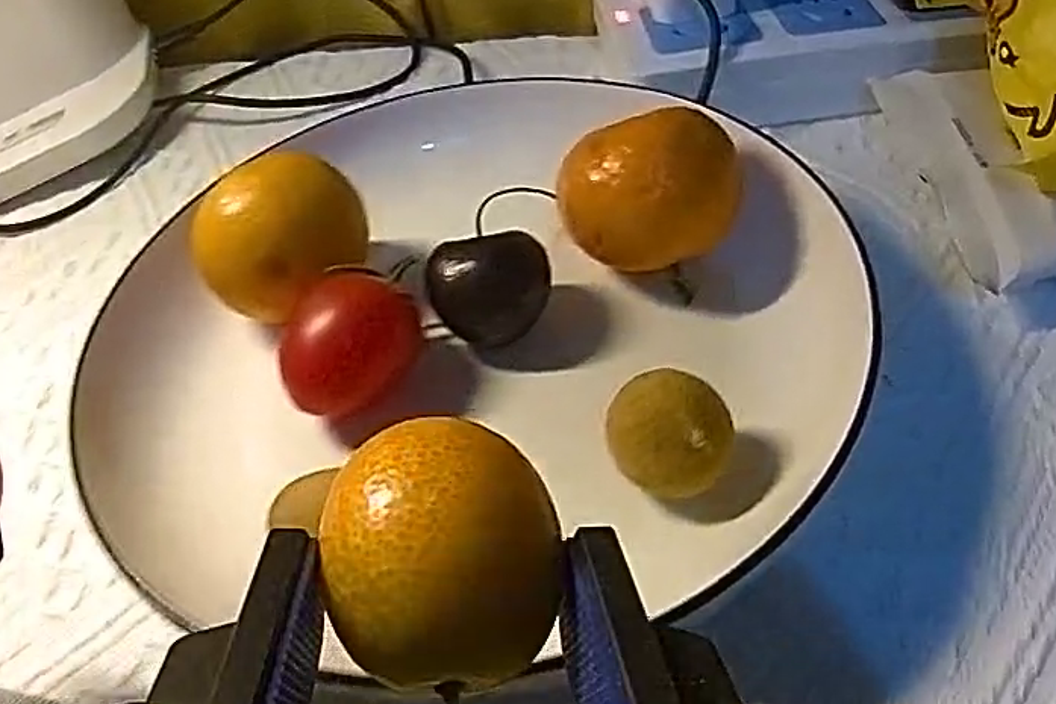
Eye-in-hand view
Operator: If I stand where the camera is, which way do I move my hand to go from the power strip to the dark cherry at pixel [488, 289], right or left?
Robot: Left
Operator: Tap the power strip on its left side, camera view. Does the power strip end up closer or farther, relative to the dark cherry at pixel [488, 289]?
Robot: Farther
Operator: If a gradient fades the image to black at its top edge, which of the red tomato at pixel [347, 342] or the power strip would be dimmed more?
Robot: The power strip
